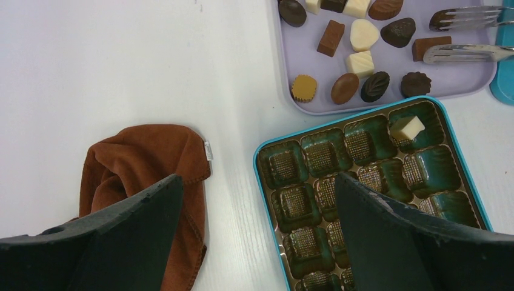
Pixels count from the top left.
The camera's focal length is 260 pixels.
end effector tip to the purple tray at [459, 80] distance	273 mm.
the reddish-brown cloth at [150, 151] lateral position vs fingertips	132 mm left.
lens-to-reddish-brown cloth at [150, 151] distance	318 mm.
